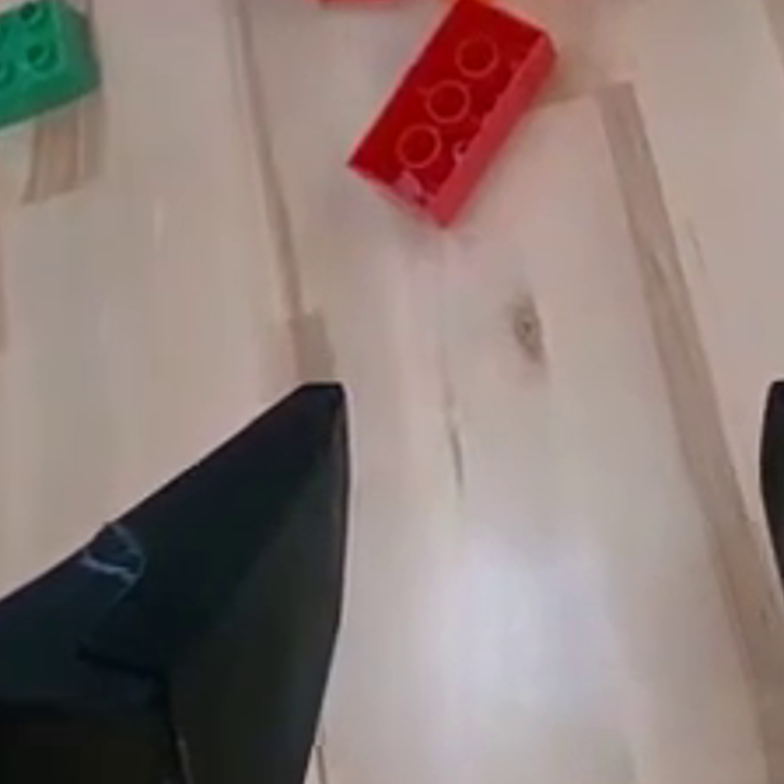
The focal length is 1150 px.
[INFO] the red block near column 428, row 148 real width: 3.5 cm
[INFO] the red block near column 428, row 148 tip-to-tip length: 6.3 cm
